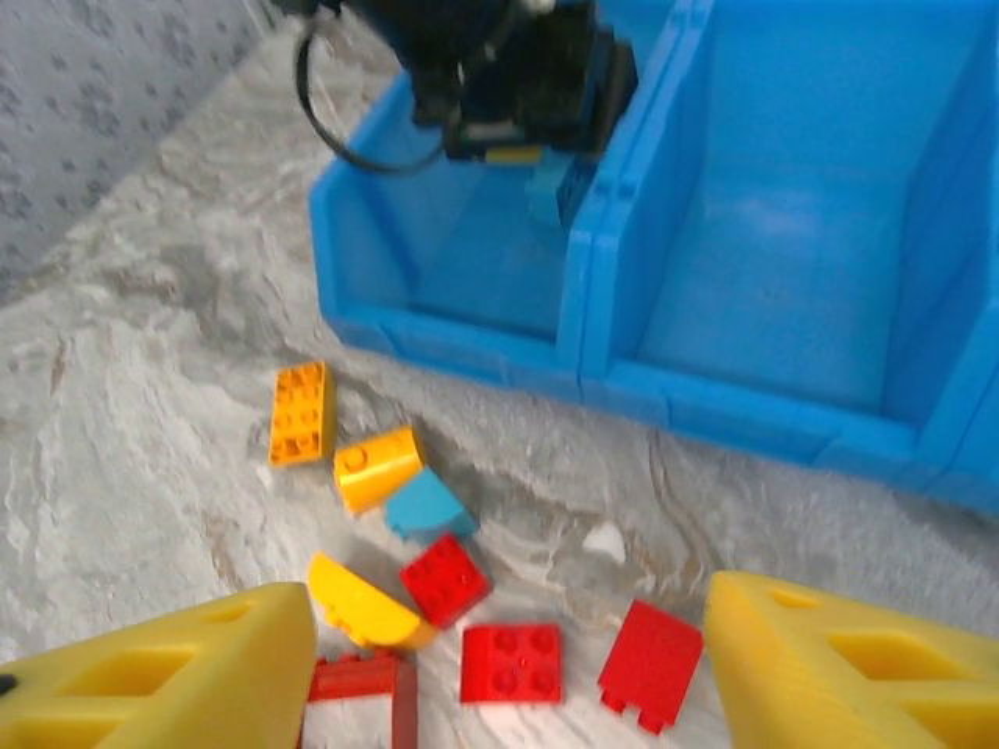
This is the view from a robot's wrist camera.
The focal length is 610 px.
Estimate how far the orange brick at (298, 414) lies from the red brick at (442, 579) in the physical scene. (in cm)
13.3 cm
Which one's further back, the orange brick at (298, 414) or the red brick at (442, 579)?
the orange brick
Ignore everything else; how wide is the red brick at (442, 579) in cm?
3.2 cm
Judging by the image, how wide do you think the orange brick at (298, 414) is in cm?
3.6 cm
